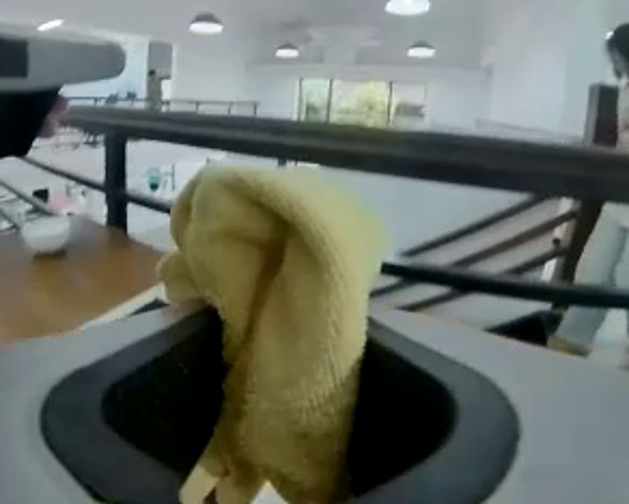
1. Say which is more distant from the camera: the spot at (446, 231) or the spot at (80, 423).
spot at (446, 231)
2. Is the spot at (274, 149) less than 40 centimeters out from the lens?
Nope.
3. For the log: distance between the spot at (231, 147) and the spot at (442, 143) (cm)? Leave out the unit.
37.6
